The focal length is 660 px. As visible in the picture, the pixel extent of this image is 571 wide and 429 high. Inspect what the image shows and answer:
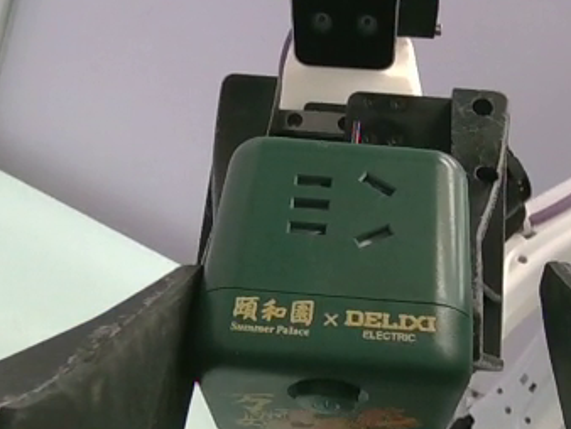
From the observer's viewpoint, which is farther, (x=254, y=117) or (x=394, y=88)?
(x=394, y=88)

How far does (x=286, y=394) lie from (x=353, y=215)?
0.124 ft

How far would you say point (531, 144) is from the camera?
31.27 inches

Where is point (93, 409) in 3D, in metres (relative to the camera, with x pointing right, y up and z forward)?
(-0.026, -0.027, 0.096)

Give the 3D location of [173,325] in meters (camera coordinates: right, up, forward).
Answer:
(-0.021, -0.021, 0.129)

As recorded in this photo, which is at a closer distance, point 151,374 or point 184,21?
point 151,374

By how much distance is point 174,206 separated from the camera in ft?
3.174

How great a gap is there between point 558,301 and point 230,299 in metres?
0.066

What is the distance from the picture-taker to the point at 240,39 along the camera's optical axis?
869 millimetres

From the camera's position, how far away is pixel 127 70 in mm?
930

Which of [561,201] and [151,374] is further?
[561,201]

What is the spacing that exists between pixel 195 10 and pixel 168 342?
810 millimetres

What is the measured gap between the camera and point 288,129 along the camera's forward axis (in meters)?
0.241

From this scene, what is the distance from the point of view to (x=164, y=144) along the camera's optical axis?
0.945 meters

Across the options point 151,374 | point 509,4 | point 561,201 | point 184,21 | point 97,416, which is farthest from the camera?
point 184,21

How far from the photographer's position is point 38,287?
78.0 cm

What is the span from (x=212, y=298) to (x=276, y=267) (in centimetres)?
1.4

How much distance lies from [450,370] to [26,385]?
0.069 m

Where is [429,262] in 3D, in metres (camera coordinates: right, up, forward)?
(0.029, -0.009, 0.128)

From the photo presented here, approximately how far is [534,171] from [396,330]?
745 millimetres

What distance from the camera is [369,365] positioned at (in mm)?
120

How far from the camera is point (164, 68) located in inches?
35.92

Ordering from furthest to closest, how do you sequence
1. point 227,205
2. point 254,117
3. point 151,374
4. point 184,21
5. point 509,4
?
point 184,21
point 509,4
point 254,117
point 227,205
point 151,374
